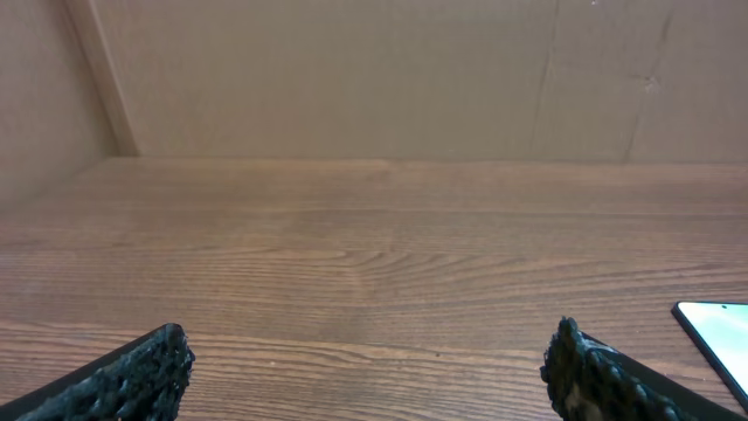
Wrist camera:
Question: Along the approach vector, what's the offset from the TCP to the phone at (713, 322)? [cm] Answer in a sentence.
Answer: For the fingertips to be even with the phone at (713, 322), the arm must advance 16.2 centimeters.

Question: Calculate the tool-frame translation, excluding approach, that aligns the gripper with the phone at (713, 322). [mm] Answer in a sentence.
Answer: The in-plane displacement from the gripper axis to the phone at (713, 322) amounts to 272 millimeters to the right and 140 millimeters down.

